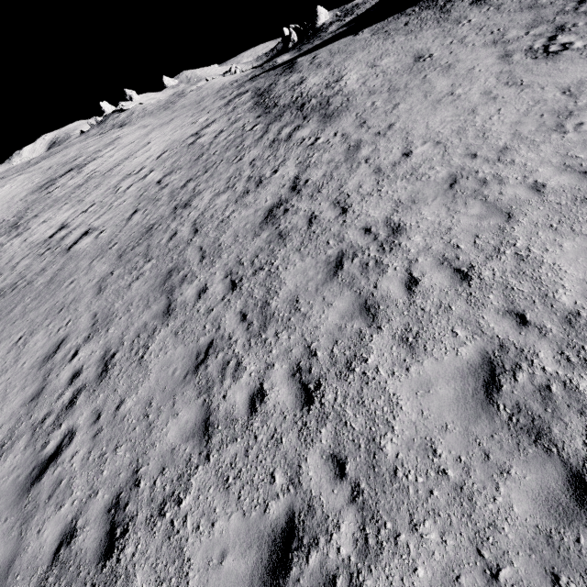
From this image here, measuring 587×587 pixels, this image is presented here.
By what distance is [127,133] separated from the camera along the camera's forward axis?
31.8 m

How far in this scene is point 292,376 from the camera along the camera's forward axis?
6000 mm

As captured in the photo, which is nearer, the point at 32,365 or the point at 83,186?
the point at 32,365

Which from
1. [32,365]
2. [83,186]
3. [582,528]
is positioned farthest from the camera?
[83,186]

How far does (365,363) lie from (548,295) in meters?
3.54

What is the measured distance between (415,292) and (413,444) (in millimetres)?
3086

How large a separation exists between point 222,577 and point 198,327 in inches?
199

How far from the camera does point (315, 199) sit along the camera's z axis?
10.1 metres

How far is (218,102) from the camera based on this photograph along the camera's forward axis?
25.7 m

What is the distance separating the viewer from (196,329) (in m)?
7.82

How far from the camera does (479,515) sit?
380cm

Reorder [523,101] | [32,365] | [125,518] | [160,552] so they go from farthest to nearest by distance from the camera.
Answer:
1. [523,101]
2. [32,365]
3. [125,518]
4. [160,552]

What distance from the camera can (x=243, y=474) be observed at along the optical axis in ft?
16.5

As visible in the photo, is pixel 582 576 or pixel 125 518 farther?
pixel 125 518

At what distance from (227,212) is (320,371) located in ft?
26.4

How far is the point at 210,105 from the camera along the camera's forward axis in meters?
25.8

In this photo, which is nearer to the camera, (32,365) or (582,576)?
(582,576)

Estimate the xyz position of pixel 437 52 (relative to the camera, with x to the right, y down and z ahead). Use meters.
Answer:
(7.44, -12.41, 15.12)

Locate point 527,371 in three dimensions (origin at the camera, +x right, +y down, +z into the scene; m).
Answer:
(3.76, 1.25, 4.71)

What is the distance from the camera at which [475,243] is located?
263 inches

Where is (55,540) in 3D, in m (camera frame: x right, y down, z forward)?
(-4.32, 4.49, 5.33)

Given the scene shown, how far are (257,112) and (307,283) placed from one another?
53.3 ft

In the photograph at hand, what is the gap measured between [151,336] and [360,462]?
6.39 m
